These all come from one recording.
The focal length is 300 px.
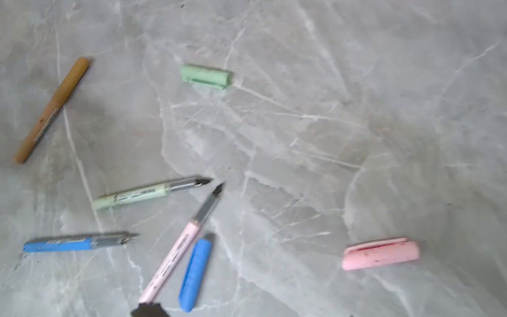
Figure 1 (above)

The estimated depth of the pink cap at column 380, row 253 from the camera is 229 millimetres.
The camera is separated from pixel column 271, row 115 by 301 millimetres.
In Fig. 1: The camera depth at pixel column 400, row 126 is 270 millimetres.
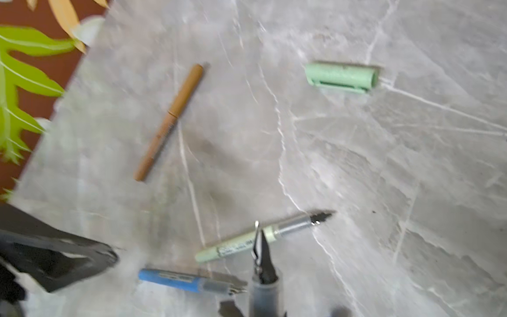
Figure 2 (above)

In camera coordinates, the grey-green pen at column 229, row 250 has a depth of 243 millimetres.
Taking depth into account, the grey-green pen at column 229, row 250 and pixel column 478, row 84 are 205 millimetres apart.
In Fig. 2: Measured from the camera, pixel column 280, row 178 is 242 millimetres away.
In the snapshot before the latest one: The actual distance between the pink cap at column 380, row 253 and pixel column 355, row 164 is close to 76 millimetres.
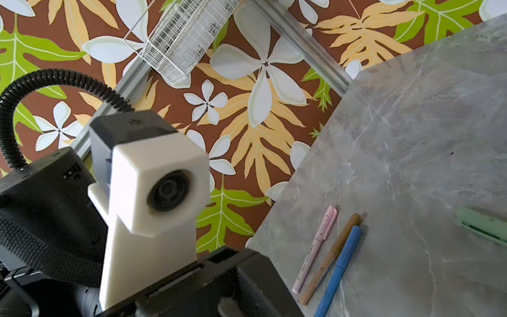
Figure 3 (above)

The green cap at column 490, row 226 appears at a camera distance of 250 millimetres.
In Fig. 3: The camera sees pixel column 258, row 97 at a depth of 745 millimetres.
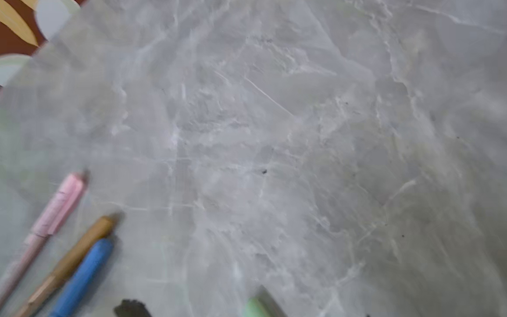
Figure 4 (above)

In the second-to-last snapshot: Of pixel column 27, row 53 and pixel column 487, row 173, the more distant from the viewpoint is pixel column 27, row 53.
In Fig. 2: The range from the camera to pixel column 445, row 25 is 209 millimetres.
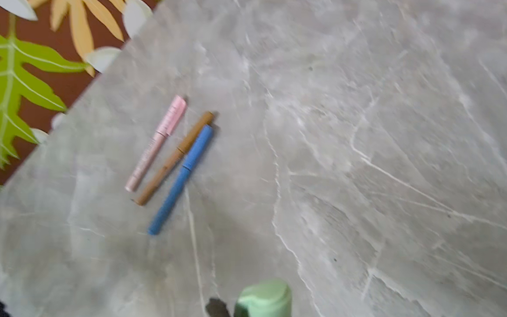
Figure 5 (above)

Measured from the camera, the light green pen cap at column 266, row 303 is 81 millimetres away.
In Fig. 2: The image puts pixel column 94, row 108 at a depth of 445 millimetres.
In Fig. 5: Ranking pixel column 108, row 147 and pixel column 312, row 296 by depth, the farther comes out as pixel column 108, row 147.
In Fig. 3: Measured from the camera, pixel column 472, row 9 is 447 millimetres away.
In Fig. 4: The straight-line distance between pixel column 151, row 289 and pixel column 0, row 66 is 437 millimetres.
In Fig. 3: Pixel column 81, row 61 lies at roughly 631 millimetres from the camera.
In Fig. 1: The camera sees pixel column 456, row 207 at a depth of 238 millimetres.
